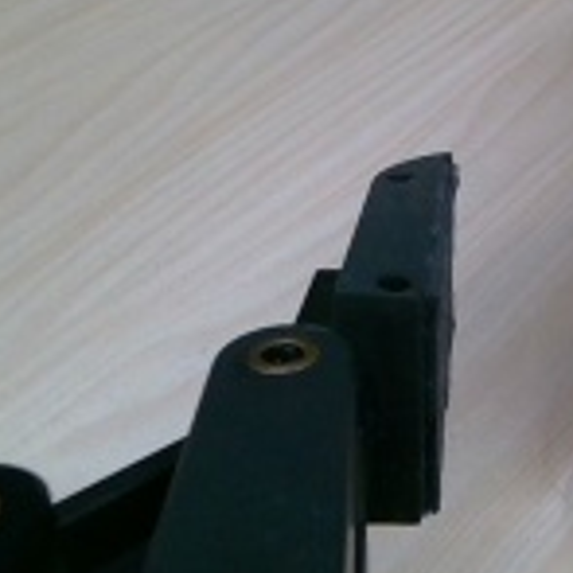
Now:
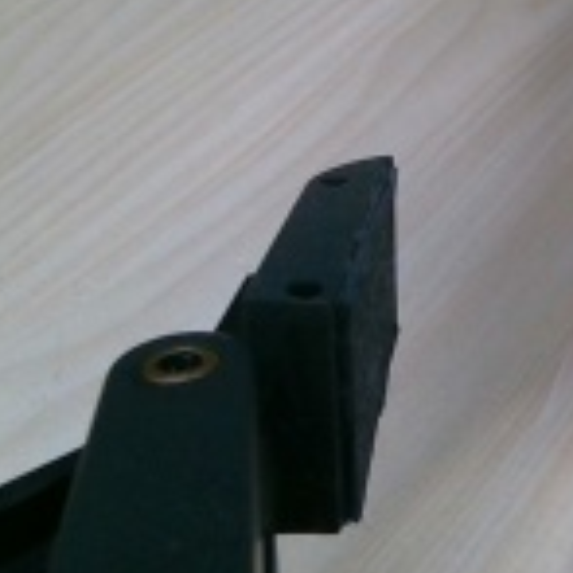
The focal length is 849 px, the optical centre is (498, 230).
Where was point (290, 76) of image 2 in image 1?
[404, 107]
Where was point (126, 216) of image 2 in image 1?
[263, 219]
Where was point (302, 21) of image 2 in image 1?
[415, 60]
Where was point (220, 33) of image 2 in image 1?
[345, 66]
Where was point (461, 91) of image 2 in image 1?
[554, 130]
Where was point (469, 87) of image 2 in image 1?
[561, 127]
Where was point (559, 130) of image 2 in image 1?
out of view
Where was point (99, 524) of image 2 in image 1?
on the gripper
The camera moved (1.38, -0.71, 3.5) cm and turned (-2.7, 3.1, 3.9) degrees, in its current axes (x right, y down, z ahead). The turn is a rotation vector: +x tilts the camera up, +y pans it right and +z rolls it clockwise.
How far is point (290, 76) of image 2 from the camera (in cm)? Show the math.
Match in image 1: (404, 107)
Lens distortion: small
With the camera's turn undone = (404, 107) rotated by (2.7, -3.1, -3.9) degrees = (347, 73)
Parallax in x = 347 - 290 = 57 px
Pixels from centre = 347 - 498 = -151 px
Depth = (focal length * move right - pixels from centre * move ahead) / parallax = (849 * 1.38 - (-151) * 3.5) / 57 = (1171.62 - (-528.5)) / 57 = 1700.12 / 57 = 29.8 cm
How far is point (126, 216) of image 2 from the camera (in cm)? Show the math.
Match in image 1: (263, 219)
Lens distortion: small
With the camera's turn undone = (263, 219) rotated by (2.7, -3.1, -3.9) degrees = (211, 196)
Parallax in x = 211 - 126 = 85 px
Pixels from centre = 211 - 498 = -287 px
Depth = (focal length * move right - pixels from centre * move ahead) / parallax = (849 * 1.38 - (-287) * 3.5) / 85 = (1171.62 - (-1004.5)) / 85 = 2176.12 / 85 = 25.6 cm
